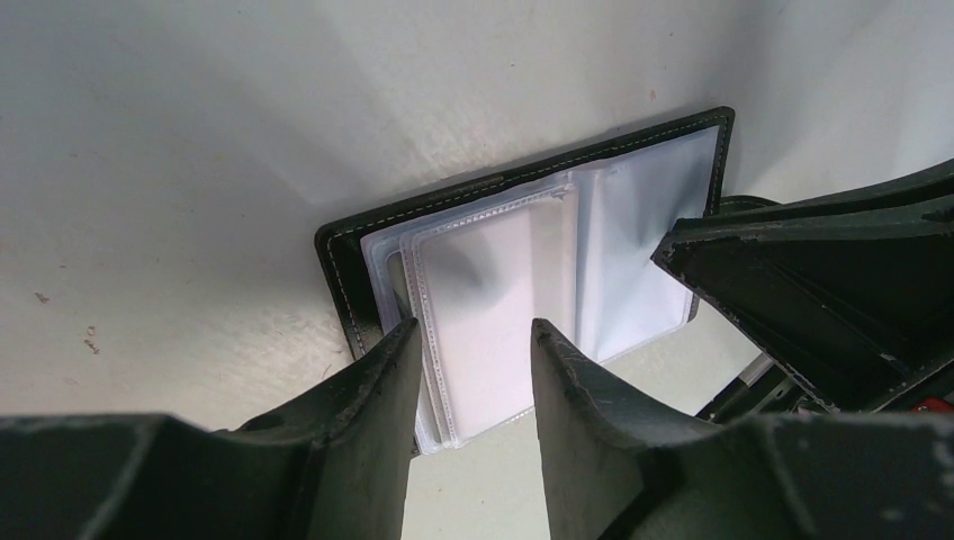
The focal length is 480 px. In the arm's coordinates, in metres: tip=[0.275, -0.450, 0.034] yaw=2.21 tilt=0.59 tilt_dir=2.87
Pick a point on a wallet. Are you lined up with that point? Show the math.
Wallet: pixel (524, 244)
Going straight down, the gripper lands at: (451, 303)
Error right in the picture ≈ 0.028 m
Error up in the picture ≈ 0.016 m
Picture right, in the arm's axes = (cos(yaw), sin(yaw)) = (cos(2.21), sin(2.21)) = (-0.597, 0.803)
Picture up, in the arm's axes = (-sin(yaw), cos(yaw)) = (-0.803, -0.597)
Move = error right * picture right + error up * picture up = 0.028 * (-0.597, 0.803) + 0.016 * (-0.803, -0.597) = (-0.030, 0.013) m
Target = tip + move = (0.275, -0.450) + (-0.030, 0.013) = (0.245, -0.437) m
Distance to move = sqrt((-0.030)^2 + 0.013^2) = 0.033 m
Lined up (within 0.02 m)? 0.033 >= 0.02, so no
